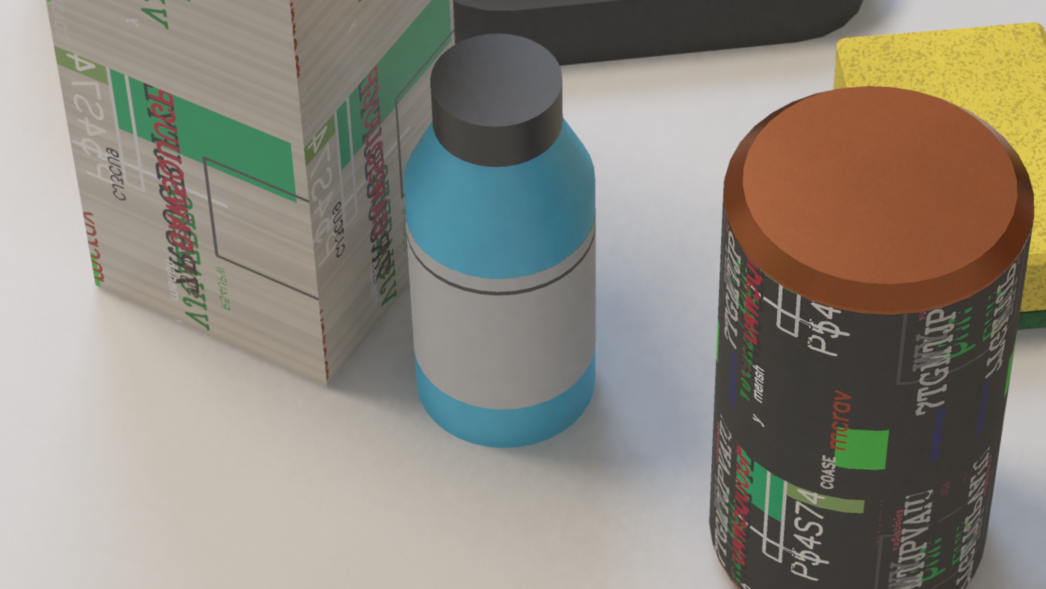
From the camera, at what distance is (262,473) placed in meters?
0.787

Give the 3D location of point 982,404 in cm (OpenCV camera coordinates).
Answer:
(10.0, 2.4, 70.0)

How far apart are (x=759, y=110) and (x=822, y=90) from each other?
0.019 metres

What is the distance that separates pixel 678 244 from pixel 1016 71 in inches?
3.90

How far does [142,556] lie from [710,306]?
0.160 metres

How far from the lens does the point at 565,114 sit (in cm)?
86.8

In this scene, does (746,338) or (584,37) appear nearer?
(746,338)

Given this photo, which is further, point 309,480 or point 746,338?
point 309,480

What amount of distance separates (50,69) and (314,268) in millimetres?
148

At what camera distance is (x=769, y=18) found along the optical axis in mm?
877

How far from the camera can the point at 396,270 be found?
32.12 inches

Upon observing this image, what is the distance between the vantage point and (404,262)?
2.686ft

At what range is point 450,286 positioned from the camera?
29.60 inches

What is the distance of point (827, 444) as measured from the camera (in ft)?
2.286

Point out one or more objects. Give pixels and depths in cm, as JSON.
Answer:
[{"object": "bottle", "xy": [501, 248], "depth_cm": 73.7}]

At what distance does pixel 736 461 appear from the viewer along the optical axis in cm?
72.5

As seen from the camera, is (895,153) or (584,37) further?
(584,37)

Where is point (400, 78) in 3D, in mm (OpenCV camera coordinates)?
(-30, -52, 774)
